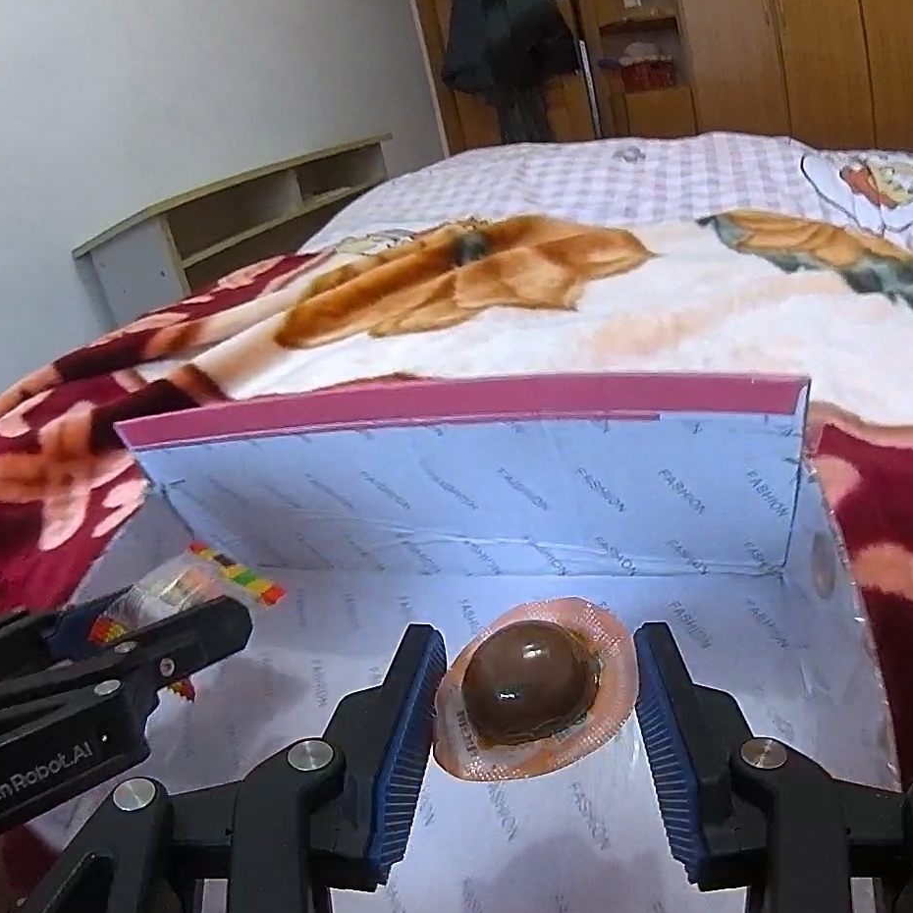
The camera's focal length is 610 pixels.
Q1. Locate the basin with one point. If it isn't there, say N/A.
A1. N/A

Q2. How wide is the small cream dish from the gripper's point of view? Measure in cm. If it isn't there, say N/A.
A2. N/A

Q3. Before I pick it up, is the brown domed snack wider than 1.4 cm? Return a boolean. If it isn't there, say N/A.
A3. True

